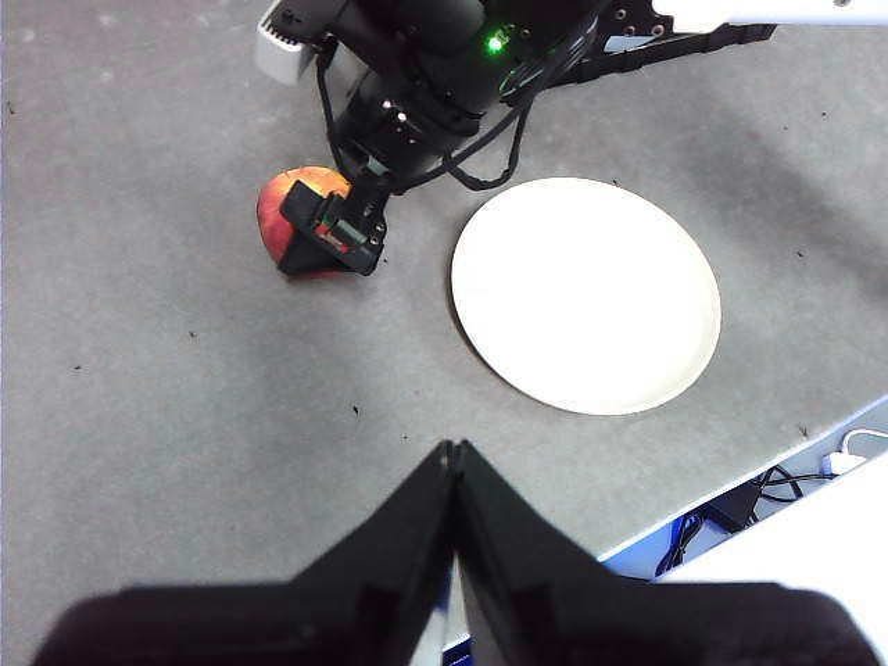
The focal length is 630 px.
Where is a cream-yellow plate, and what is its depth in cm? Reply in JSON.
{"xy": [586, 294], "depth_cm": 48.7}
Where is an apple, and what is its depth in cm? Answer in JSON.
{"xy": [272, 219], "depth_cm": 42.0}
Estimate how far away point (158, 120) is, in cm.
51.9
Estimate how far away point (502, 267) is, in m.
0.489
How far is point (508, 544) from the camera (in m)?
0.087
